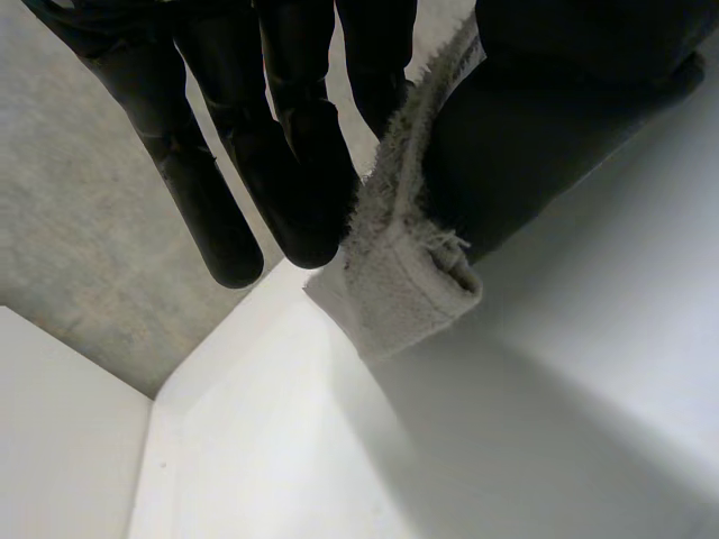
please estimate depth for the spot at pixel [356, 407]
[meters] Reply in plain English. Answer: The distance from the camera to the spot at pixel [356, 407] is 0.282 m.
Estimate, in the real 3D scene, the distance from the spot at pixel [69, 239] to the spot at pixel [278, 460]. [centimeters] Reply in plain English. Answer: The direct distance between the spot at pixel [69, 239] and the spot at pixel [278, 460] works out to 41.8 cm.
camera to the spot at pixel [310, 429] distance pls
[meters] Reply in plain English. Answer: The distance between the lens and the spot at pixel [310, 429] is 0.300 m.
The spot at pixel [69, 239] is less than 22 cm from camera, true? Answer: No
